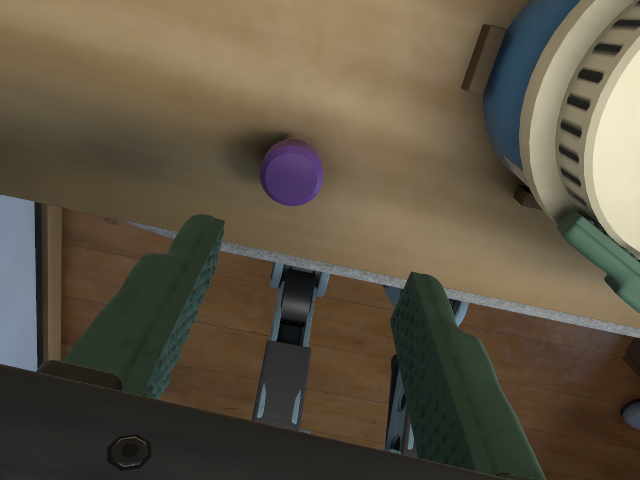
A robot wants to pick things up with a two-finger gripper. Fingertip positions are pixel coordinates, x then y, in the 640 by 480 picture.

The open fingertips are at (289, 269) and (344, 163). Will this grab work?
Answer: No

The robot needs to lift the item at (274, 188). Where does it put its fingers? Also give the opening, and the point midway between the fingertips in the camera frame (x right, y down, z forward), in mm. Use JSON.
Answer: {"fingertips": [[244, 152], [343, 172]], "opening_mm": 55, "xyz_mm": [-14, -42, 266]}

